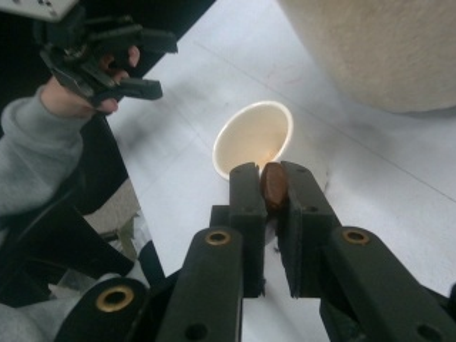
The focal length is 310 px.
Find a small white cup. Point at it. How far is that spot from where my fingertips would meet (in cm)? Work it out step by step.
Where the fingertips would meet: at (264, 188), depth ≈ 11.2 cm
Small white cup: at (260, 138), depth ≈ 24.4 cm
Ahead = object depth - fingertip depth = 24.4 - 11.2 = 13.2 cm
Right of the fingertips ≈ 0.7 cm
Down from the fingertips ≈ -3.1 cm
Total distance = √(ahead² + right² + down²) = √(13.2² + 0.7² + (-3.1)²) = 13.6 cm
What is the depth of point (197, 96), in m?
0.412
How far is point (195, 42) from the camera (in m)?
0.494
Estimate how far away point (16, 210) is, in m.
0.426
